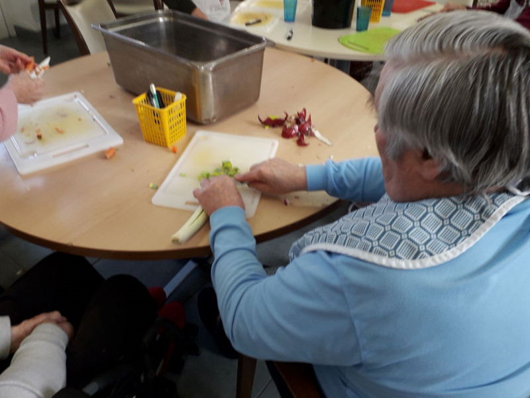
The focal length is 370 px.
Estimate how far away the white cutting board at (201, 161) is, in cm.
93.3
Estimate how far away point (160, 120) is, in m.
0.950
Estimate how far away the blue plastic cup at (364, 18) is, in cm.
171.4
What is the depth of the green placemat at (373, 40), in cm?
162.4
